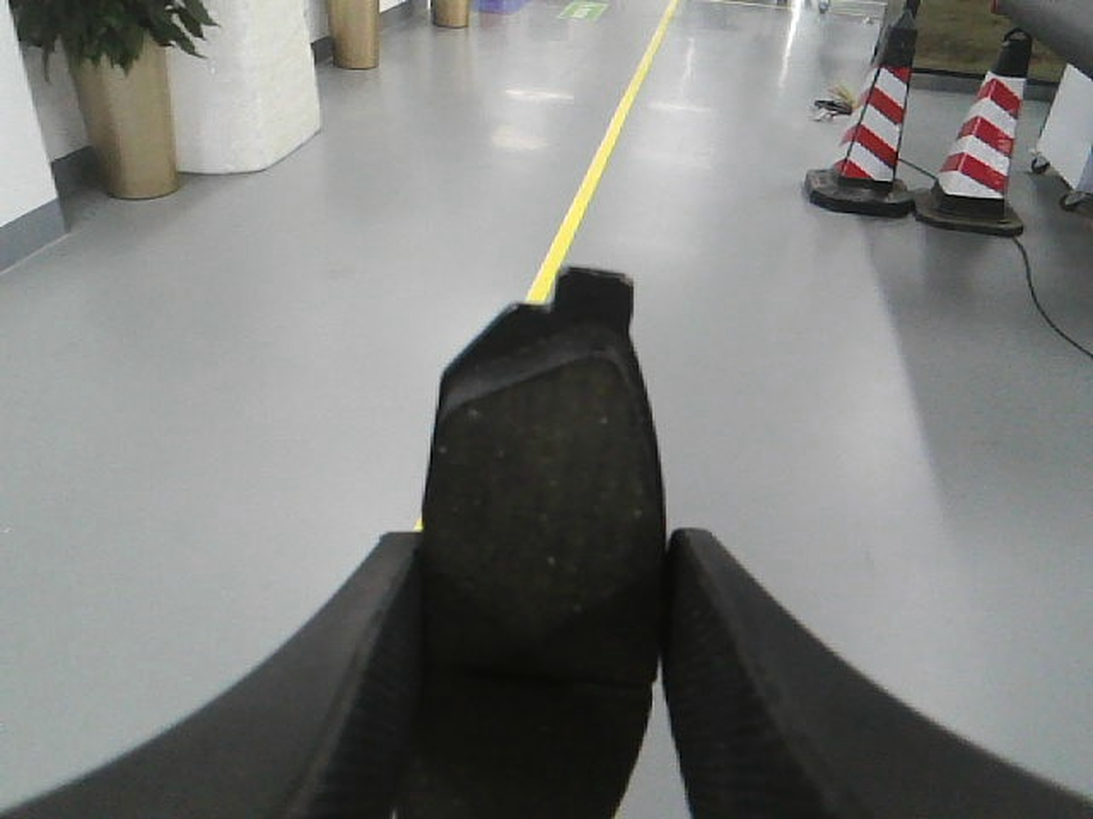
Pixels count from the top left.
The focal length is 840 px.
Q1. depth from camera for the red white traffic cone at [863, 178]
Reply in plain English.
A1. Depth: 3.214 metres.

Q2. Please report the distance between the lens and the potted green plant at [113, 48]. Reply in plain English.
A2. Roughly 2.496 metres from the viewpoint.

